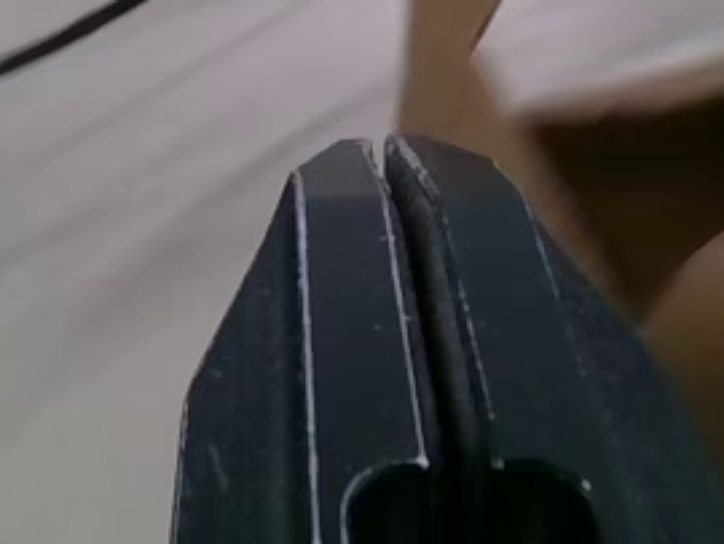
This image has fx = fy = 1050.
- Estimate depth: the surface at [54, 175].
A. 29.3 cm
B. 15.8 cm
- A.
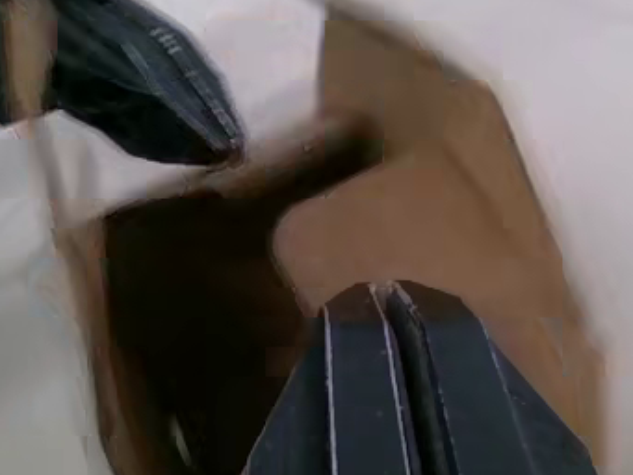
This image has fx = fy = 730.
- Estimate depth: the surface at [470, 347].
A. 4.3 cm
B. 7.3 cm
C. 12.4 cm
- B.
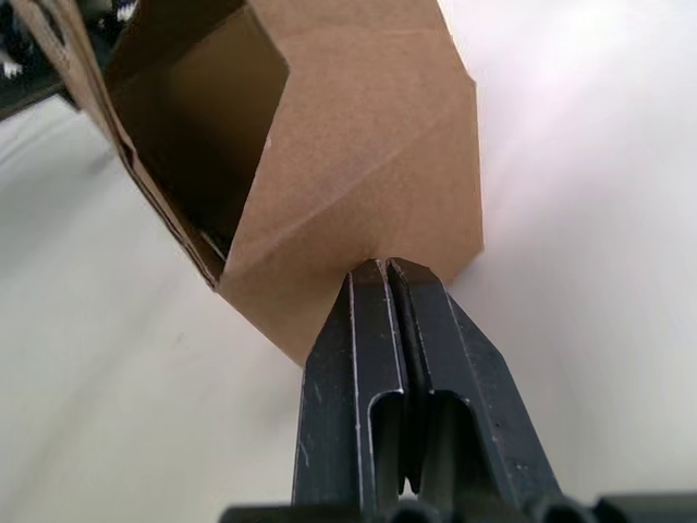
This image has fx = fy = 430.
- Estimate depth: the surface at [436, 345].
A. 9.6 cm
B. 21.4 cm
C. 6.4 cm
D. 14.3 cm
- C.
